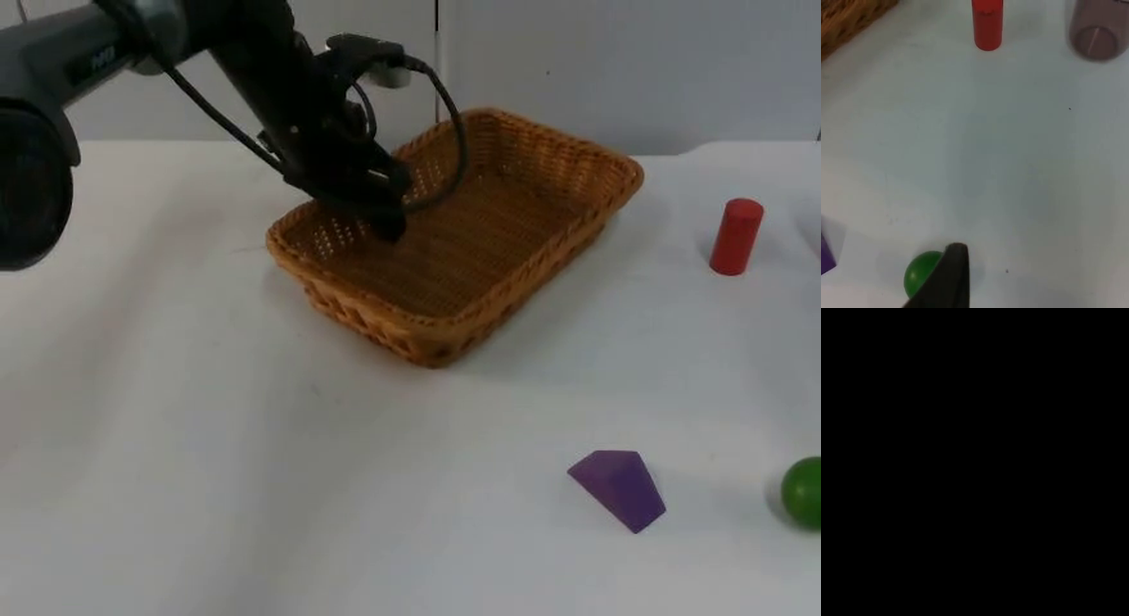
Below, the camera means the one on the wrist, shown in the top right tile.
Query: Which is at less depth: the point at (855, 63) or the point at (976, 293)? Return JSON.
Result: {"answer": "point at (976, 293)"}
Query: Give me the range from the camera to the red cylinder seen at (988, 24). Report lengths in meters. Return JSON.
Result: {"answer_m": 0.376}
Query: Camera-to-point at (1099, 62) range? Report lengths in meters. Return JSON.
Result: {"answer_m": 0.405}
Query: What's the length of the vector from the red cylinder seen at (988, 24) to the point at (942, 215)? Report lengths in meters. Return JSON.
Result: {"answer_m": 0.184}
